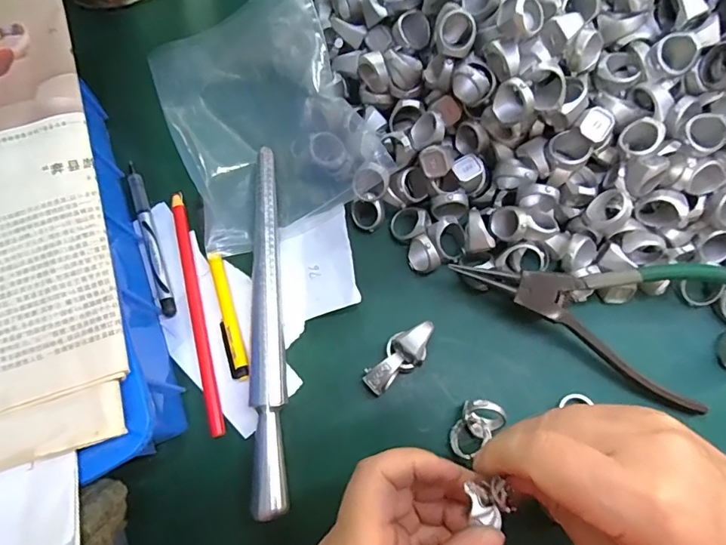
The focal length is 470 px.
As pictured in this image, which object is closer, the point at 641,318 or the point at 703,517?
the point at 703,517

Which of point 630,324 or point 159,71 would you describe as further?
point 159,71

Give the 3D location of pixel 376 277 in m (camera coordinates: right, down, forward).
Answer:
(0.010, 0.003, 0.324)

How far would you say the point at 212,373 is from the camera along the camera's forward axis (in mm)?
297

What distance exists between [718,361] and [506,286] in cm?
14.4

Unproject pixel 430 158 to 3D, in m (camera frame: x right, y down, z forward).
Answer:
(0.043, -0.073, 0.302)

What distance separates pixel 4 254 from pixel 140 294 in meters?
0.09

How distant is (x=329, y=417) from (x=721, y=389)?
244 millimetres

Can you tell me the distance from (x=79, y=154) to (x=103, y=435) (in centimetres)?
13.6

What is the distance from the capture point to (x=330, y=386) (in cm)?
29.9

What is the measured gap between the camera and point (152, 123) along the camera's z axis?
36.0 centimetres

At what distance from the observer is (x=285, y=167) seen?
0.34 m

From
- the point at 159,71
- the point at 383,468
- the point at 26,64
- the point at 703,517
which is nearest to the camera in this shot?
the point at 703,517

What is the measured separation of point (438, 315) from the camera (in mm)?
315

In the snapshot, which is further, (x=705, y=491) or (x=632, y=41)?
(x=632, y=41)

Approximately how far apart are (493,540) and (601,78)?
27.6 centimetres

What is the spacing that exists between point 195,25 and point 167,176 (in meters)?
0.15

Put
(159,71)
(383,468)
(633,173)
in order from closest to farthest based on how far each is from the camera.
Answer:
(383,468)
(633,173)
(159,71)

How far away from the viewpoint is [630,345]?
0.30 metres

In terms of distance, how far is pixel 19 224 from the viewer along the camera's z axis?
0.736ft

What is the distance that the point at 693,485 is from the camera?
161 millimetres

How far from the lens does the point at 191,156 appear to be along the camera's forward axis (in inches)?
13.43

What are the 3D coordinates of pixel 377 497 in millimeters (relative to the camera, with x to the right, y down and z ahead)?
(6, 93, 195)
